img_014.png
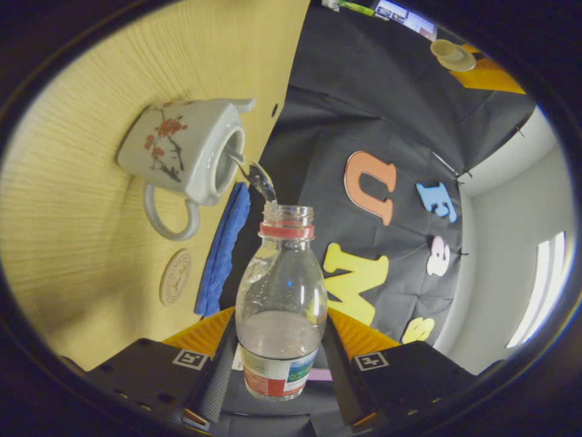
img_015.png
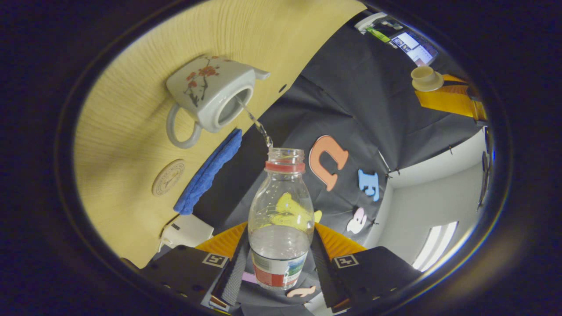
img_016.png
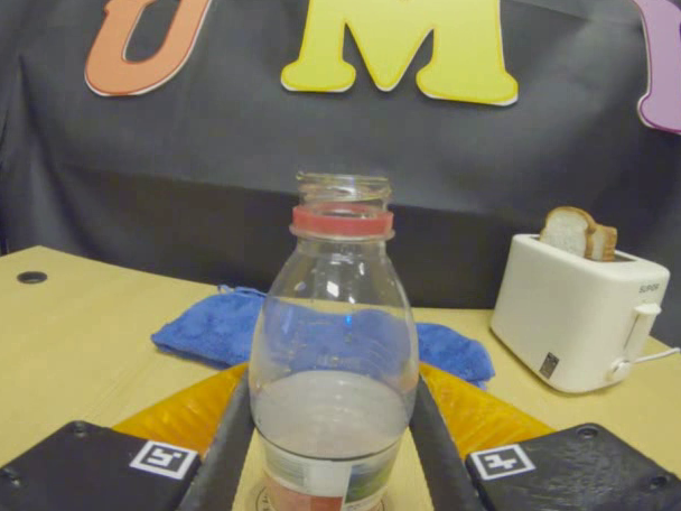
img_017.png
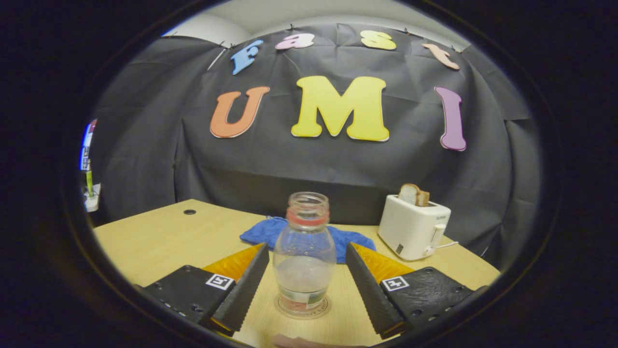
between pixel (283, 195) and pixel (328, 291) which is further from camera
Pixel (283, 195).

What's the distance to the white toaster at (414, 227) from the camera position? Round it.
0.30 m.

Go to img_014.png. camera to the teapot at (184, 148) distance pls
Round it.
0.07 m.

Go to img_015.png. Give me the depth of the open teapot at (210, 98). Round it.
0.07 m.

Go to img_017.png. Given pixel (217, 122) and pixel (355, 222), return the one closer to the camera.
Pixel (355, 222).

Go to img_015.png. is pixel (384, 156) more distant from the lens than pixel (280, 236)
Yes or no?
Yes.

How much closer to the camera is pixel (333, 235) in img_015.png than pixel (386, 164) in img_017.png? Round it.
0.39 m.

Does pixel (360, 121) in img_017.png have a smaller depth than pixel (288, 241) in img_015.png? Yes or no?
No.

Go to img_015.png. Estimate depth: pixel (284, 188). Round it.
0.11 m.

